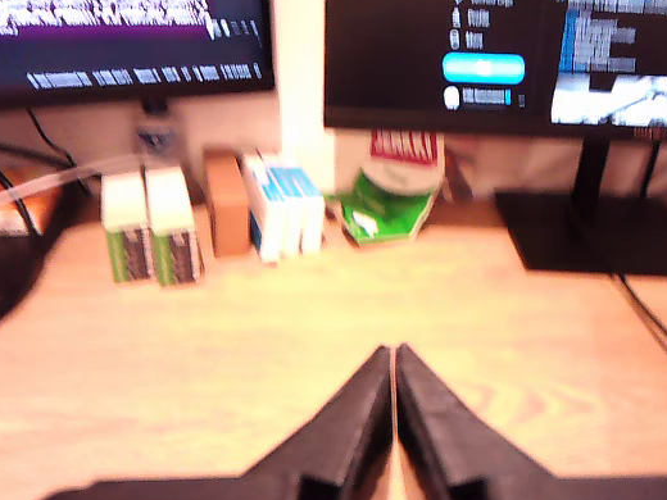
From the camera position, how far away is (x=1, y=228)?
514 millimetres

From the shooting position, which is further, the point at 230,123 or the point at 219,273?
the point at 230,123

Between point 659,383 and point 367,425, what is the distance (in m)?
0.354

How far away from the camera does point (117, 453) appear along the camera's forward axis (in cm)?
32.5

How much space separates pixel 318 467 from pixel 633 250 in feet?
1.733

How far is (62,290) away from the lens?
468 mm

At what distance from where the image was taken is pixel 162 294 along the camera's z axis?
0.466 m

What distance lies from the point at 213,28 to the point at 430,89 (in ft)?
0.632

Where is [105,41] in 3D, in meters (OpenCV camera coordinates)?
(-0.178, -0.165, 0.472)

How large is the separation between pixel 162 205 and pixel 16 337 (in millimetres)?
142

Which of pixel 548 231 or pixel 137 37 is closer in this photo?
pixel 137 37

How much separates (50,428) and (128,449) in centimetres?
5.0

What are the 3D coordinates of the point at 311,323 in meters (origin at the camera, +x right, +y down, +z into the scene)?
(-0.016, 0.055, 0.432)

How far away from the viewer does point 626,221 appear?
583 mm

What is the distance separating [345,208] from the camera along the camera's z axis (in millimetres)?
579

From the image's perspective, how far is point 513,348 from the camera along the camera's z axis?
407 millimetres

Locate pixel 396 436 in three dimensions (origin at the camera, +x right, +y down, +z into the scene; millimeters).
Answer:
(13, 39, 122)

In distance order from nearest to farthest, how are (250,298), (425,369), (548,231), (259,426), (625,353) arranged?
(425,369)
(259,426)
(625,353)
(250,298)
(548,231)

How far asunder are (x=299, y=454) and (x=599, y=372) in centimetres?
35.4

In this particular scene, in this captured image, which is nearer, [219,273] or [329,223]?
[219,273]

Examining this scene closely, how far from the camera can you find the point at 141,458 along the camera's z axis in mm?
321

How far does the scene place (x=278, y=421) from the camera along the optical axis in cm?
34.5

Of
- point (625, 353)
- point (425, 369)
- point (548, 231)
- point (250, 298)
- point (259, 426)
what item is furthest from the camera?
point (548, 231)
